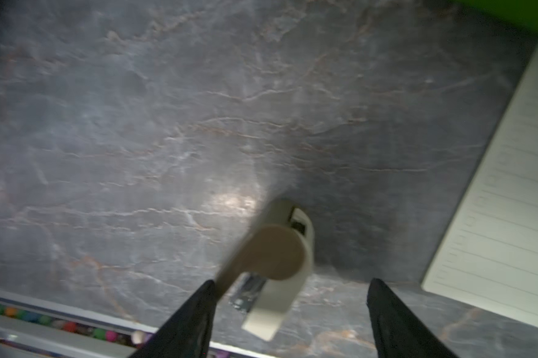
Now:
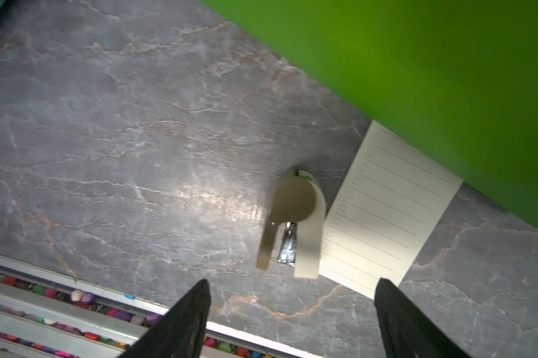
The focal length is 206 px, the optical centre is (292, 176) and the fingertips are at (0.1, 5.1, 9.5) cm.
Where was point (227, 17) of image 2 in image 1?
out of view
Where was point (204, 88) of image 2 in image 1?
[258, 62]
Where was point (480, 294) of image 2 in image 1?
out of view
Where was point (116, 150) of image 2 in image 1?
[157, 169]
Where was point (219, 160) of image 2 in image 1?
[289, 160]
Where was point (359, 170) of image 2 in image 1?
[508, 141]
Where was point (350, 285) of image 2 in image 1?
[494, 308]
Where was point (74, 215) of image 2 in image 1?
[121, 253]
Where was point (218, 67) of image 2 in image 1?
[276, 26]
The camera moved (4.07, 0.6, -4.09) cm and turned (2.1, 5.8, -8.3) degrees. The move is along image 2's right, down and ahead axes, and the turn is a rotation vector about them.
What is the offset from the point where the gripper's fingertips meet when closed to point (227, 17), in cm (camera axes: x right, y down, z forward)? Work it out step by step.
Match in image 1: out of view, so can't triangulate
Depth by eye ~ 12.9 cm
Right of the camera ~ -4.1 cm
Down from the camera ~ -9.3 cm
Offset = (right, down, depth) - fingertips = (-4.1, -9.3, 12.9) - (0.1, 5.1, 9.5) = (-4.2, -14.4, 3.4) cm
Between the fingers? no
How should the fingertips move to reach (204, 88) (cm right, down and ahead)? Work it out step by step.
Match in image 1: (258, 62)
Lens distortion: small
Corrected for the turn = (258, 62) rotated by (-2.1, -5.8, 8.3) degrees = (254, 65)
Parallax in x = 254 - 204 = 50 px
Pixels from centre = 254 - 292 = -38 px
Depth = (focal length * move right - pixels from centre * move ahead) / parallax = (206 * 4.07 - (-38) * (-4.09)) / 50 = (838.42 - 155.42) / 50 = 683 / 50 = 13.7 cm
Right of the camera ~ -5.8 cm
Down from the camera ~ -5.5 cm
Offset = (right, down, depth) - fingertips = (-5.8, -5.5, 13.7) - (0.1, 5.1, 9.5) = (-5.9, -10.6, 4.2) cm
Between the fingers? no
